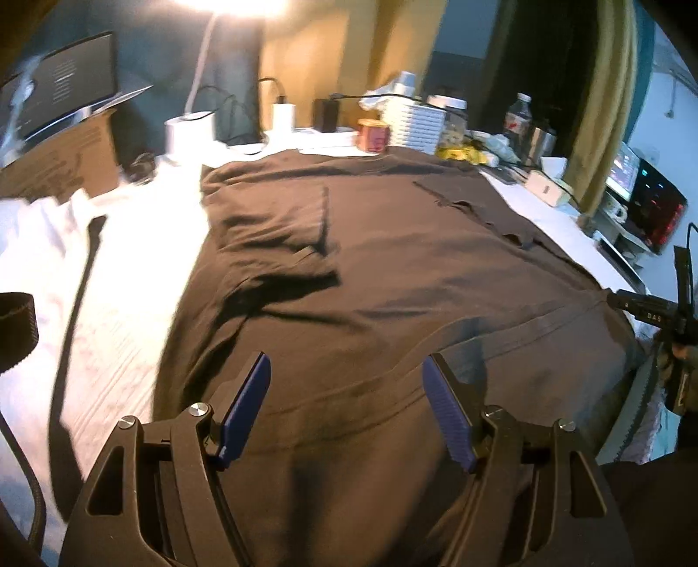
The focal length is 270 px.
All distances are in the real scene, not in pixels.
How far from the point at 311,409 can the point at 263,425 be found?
28 mm

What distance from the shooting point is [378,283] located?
210 mm

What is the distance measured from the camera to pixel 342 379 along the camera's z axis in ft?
0.49

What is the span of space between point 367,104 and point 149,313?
1.634ft

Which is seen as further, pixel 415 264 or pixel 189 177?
pixel 189 177

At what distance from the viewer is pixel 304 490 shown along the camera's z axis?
102 mm

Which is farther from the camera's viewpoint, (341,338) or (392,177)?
(392,177)

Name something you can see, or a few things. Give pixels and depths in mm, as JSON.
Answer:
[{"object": "shirt", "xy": [392, 284], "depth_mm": 212}]

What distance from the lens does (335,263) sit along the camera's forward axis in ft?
0.72

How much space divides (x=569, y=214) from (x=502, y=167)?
19.8cm

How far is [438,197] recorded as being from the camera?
1.136 ft

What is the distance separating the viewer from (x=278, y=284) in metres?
0.19

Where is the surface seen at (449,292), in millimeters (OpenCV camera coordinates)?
(87, 5, 215)

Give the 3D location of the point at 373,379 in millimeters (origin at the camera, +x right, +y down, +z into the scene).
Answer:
(16, 56, 152)

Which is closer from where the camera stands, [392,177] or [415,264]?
[415,264]

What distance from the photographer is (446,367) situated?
0.307 ft

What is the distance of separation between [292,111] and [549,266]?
47.0 cm

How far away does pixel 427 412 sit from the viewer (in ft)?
0.44
